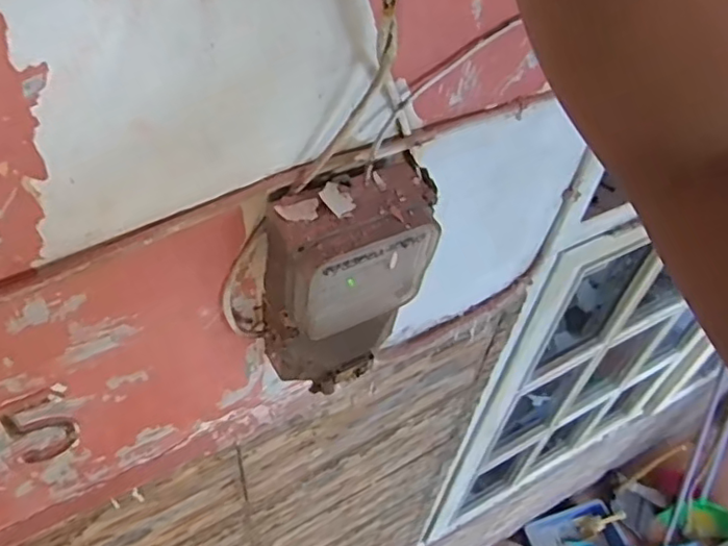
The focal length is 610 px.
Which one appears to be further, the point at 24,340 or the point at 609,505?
the point at 609,505

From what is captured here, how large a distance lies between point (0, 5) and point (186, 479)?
21.32 inches

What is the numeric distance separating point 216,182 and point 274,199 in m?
0.050

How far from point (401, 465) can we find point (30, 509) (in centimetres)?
64.8

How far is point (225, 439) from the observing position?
26.89 inches

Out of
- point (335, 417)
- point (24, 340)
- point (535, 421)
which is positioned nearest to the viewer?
point (24, 340)

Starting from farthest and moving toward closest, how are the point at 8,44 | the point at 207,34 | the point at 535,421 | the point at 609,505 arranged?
the point at 609,505, the point at 535,421, the point at 207,34, the point at 8,44

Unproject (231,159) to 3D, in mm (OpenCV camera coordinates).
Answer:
(-95, -81, 434)

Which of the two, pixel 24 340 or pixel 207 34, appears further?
pixel 24 340

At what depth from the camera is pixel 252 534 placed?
935 mm

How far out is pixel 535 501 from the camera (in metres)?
2.309

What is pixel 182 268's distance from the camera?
1.552 ft

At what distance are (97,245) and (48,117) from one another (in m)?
0.107

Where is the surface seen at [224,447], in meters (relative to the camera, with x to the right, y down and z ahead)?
(-0.158, 0.197, 0.686)

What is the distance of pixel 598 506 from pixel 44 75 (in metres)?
2.661

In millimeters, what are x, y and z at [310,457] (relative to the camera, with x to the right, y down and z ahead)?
(-73, 253, 833)

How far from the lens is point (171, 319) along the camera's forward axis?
511 mm

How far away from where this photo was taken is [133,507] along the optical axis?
66.7 cm

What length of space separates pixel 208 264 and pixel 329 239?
0.360 feet

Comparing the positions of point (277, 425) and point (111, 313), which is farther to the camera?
point (277, 425)

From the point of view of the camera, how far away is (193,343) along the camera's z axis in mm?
552

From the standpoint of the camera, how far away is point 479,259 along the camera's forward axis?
30.30 inches

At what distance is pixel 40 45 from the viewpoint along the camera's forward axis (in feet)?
1.021
